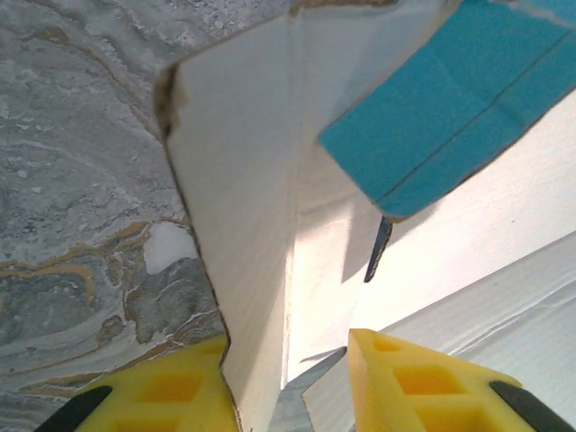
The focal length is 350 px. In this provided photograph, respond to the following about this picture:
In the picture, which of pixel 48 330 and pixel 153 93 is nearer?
pixel 48 330

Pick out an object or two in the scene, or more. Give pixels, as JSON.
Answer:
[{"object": "upright white side wall", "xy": [238, 181]}]

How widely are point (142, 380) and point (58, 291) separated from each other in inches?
2.70

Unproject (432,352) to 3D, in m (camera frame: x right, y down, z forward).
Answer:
(0.030, 0.029, 0.075)

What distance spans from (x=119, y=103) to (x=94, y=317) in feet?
0.259

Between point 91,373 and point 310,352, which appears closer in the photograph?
point 91,373

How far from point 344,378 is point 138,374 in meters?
0.098

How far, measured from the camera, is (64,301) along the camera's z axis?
0.376 ft

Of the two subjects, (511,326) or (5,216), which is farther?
(511,326)

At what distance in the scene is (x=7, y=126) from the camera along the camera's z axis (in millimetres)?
119

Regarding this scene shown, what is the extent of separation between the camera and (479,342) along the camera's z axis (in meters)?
0.171

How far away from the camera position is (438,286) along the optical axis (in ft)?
0.510

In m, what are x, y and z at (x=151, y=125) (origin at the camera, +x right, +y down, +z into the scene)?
(-0.055, -0.036, 0.137)

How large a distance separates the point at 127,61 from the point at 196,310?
0.101 meters

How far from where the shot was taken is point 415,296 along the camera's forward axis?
150 millimetres

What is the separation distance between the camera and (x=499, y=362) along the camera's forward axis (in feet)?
0.571

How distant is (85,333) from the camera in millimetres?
115

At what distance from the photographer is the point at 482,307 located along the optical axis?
174mm
